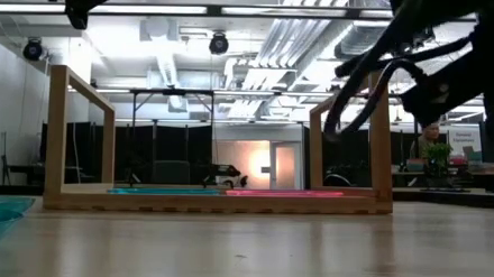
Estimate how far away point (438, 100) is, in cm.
25.2
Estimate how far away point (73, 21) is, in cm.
47.2
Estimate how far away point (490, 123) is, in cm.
19.6
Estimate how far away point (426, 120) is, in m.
0.28
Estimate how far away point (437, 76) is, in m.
0.25
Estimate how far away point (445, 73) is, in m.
0.26
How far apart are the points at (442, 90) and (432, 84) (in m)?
0.02
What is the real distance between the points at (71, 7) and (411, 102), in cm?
38.9
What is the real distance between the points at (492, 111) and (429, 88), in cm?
6.1
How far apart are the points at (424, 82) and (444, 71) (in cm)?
2.1
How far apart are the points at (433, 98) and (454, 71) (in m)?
0.02
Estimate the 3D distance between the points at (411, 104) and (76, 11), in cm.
41.9
